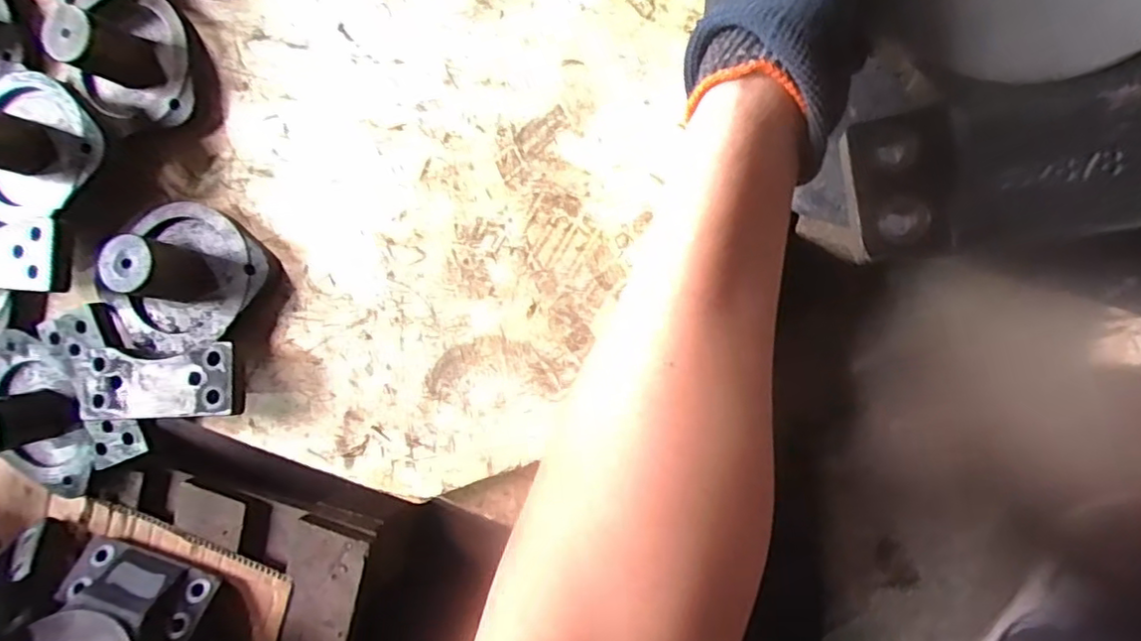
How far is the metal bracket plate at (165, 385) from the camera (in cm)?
50.4
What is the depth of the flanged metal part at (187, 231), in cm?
52.2
